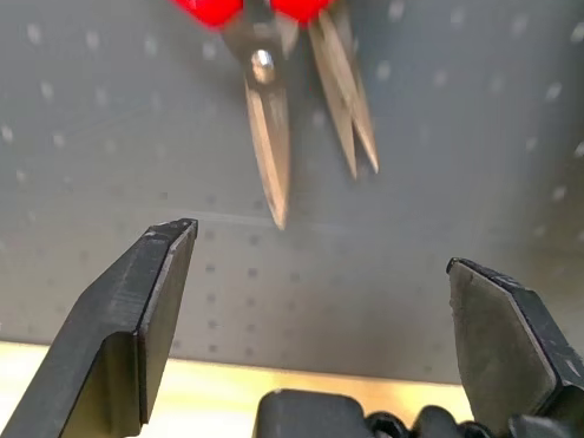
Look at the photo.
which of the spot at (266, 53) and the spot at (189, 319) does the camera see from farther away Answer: The spot at (189, 319).
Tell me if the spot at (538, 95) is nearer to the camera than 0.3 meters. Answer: Yes.
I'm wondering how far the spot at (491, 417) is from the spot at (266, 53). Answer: 0.152 meters.
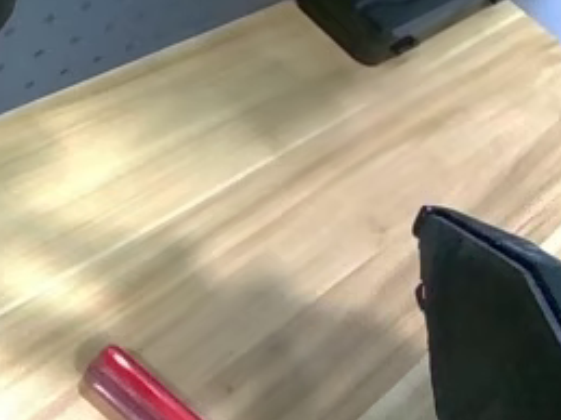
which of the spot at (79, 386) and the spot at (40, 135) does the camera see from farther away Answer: The spot at (40, 135).
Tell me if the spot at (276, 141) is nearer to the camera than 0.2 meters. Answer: No.
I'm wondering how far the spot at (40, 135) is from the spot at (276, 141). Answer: 0.143 meters.
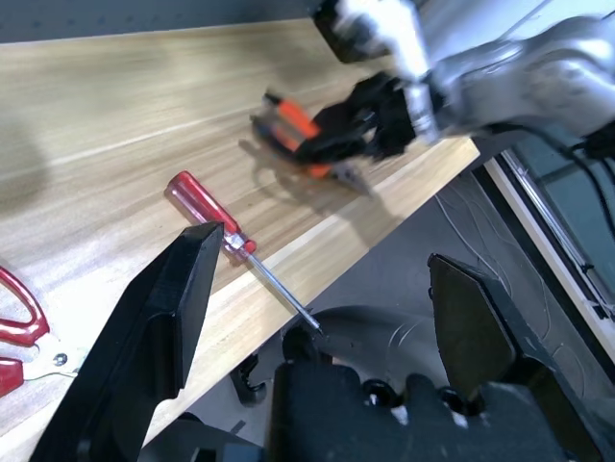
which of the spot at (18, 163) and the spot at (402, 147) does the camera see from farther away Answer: The spot at (402, 147).
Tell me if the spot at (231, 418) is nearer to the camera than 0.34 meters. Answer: No.
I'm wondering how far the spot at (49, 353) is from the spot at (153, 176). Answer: 0.142 meters.
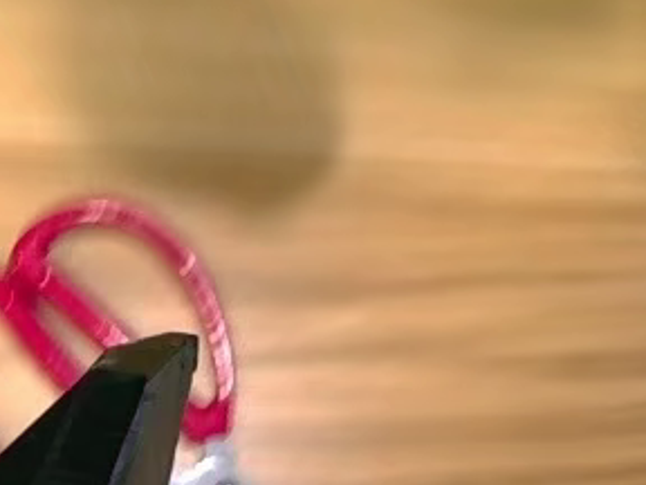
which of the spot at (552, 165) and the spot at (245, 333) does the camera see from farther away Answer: The spot at (552, 165).
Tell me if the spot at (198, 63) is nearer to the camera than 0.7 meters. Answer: Yes.
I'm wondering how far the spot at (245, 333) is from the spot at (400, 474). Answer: 0.070 meters.
